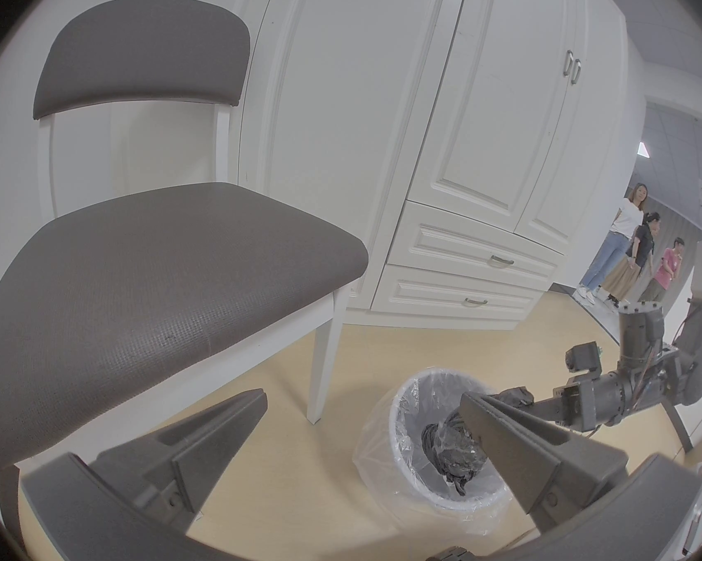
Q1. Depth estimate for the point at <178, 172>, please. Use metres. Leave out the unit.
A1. 0.393

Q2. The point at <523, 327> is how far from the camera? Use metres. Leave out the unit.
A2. 0.939

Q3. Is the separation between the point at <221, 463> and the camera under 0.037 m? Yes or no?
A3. No.

